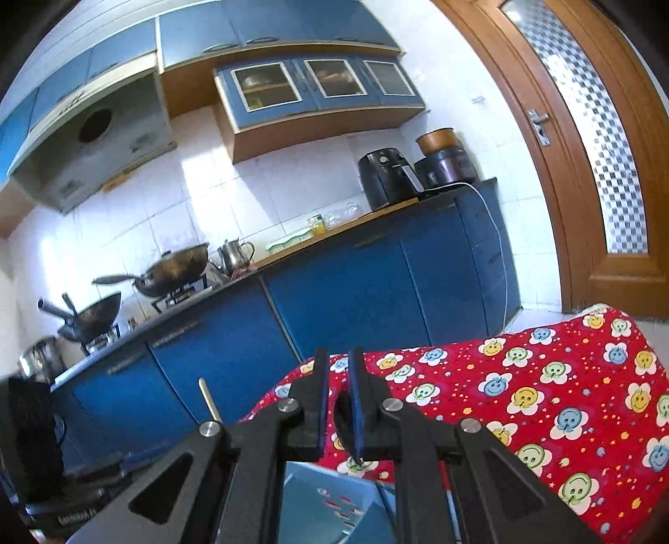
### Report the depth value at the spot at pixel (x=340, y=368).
approximately 40.9 cm

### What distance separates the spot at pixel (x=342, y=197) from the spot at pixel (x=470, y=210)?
approximately 65.8 cm

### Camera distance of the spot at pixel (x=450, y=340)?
approximately 98.9 cm

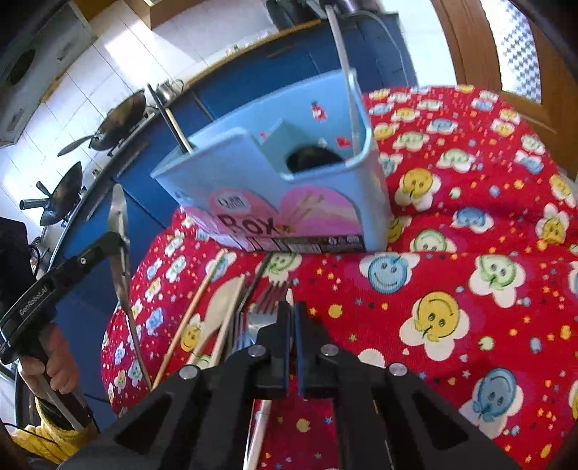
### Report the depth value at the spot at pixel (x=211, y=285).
approximately 20.7 cm

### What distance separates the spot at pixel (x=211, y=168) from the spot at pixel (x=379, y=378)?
approximately 14.2 cm

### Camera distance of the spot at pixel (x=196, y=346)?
approximately 16.7 cm

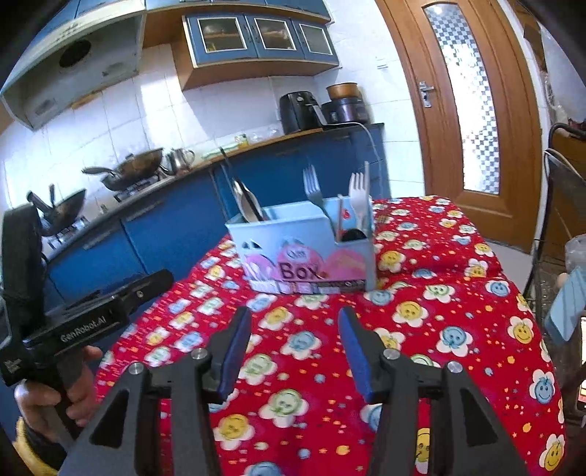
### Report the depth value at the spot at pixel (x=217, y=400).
approximately 6.2 cm

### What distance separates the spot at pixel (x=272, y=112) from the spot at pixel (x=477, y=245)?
approximately 152.3 cm

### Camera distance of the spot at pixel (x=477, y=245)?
approximately 27.1 cm

